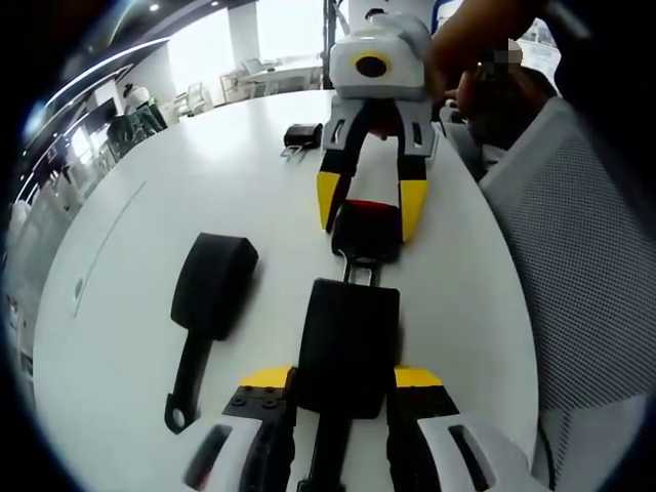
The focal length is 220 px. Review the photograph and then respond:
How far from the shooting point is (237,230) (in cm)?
18.6

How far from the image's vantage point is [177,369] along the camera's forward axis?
115mm

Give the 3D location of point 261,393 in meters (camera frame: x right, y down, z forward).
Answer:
(-0.032, 0.056, 0.075)

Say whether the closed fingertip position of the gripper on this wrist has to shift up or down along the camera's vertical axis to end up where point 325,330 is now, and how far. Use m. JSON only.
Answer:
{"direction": "up", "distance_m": 0.023}

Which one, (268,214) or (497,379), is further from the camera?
(268,214)

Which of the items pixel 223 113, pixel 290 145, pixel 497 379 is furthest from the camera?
pixel 223 113

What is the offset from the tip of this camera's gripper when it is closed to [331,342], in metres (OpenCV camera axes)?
(-0.007, -0.019, -0.017)

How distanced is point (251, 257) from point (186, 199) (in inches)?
6.73

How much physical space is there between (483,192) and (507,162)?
0.056m

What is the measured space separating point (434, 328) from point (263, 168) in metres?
0.251

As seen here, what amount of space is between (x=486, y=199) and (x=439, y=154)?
9.3 centimetres

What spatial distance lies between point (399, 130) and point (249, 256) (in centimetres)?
16.5

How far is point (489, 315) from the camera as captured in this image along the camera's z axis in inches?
5.23

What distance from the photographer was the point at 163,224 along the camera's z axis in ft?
0.658

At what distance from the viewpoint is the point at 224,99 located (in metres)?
2.618

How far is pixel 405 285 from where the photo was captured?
0.494 feet

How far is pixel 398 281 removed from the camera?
0.501 ft

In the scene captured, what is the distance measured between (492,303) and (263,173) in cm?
27.1

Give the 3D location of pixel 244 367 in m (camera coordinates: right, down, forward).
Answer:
(-0.062, 0.070, 0.120)

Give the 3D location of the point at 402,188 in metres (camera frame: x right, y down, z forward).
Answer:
(0.048, -0.055, 0.152)

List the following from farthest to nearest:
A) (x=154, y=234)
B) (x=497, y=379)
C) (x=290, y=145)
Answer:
(x=290, y=145)
(x=154, y=234)
(x=497, y=379)

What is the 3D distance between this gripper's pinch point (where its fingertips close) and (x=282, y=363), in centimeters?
4.0

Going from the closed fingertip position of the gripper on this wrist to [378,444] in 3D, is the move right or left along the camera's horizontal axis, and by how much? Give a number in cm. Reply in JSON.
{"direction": "right", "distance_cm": 2.1}

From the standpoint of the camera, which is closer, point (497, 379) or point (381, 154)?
point (497, 379)

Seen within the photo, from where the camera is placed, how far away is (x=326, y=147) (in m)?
0.173

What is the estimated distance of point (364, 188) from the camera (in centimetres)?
21.2

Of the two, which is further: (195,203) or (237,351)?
(195,203)
